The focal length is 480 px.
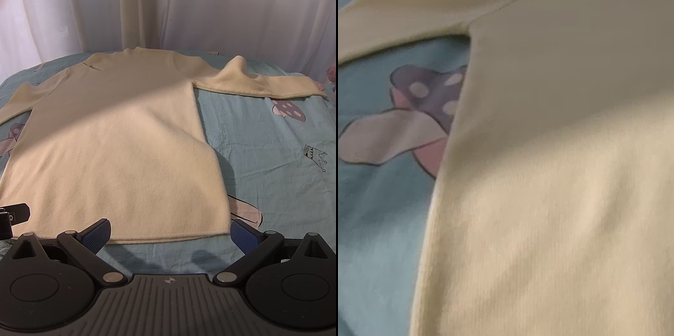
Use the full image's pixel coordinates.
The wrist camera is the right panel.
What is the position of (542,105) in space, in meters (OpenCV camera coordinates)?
(0.023, -0.041, 0.317)

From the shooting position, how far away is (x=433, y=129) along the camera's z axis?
33.0 cm

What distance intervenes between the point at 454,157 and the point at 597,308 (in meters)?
0.129

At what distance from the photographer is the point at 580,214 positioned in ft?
0.840

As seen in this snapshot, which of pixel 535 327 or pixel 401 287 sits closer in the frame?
pixel 535 327

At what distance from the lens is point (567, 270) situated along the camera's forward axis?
235mm

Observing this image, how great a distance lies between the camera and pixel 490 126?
309 millimetres

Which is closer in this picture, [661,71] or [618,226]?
[618,226]

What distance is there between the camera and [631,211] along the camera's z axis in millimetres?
251

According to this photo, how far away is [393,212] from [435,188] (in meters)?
0.033

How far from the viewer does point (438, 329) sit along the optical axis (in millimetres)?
223

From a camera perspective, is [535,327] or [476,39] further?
[476,39]

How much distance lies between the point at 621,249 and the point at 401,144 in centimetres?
16.9

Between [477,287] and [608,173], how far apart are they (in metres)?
0.099

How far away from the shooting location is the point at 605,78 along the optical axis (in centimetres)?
32.7

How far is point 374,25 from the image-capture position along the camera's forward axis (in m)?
0.431

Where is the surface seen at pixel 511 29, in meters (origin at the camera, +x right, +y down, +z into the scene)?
(0.000, -0.114, 0.385)
